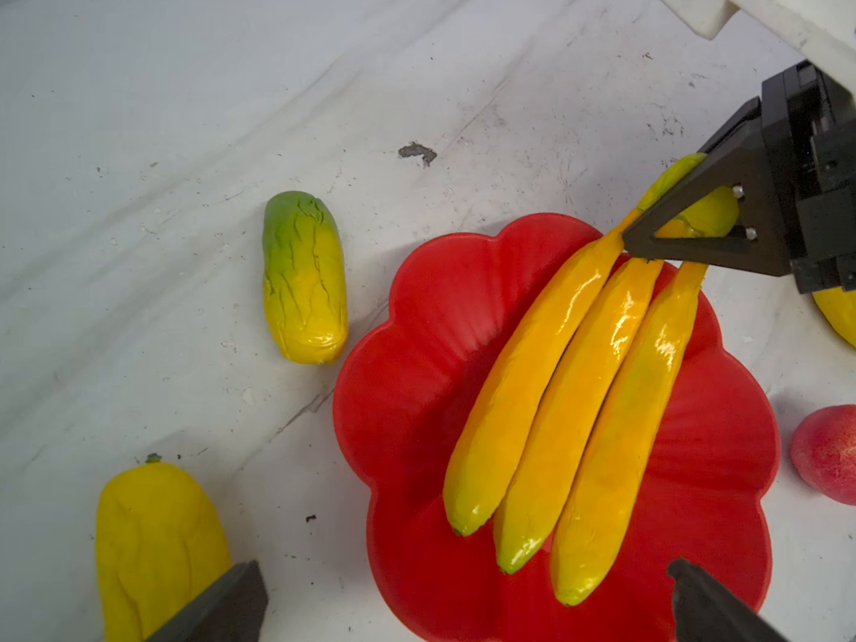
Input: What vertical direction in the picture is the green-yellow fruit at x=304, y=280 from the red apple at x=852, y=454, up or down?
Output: Up.
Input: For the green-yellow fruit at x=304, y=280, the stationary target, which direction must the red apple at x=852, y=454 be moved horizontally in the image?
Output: Left.
